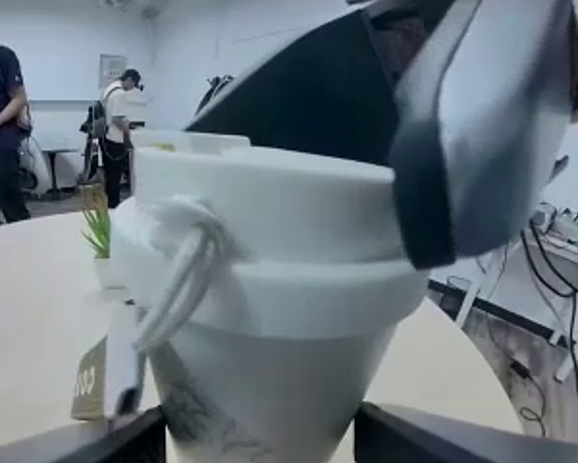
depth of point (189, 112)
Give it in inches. 150.8
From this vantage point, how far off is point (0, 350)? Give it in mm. 199
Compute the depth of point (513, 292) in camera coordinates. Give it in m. 1.817
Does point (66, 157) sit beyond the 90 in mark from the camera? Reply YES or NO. YES.
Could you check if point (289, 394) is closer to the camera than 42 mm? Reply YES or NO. NO.
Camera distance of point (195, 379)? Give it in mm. 58
